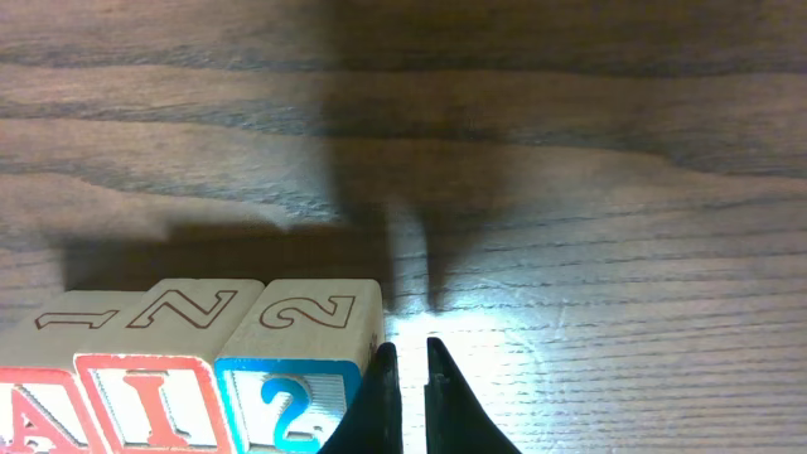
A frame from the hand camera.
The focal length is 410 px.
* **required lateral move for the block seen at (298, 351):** Left.
